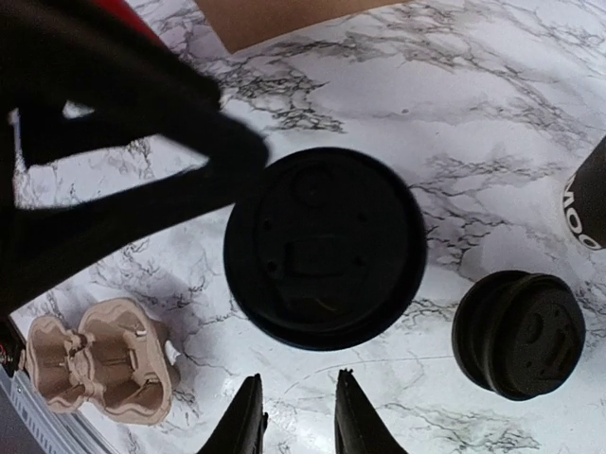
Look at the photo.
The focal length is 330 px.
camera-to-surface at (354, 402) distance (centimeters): 7.5
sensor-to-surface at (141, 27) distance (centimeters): 28.6
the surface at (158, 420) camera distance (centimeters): 20.2
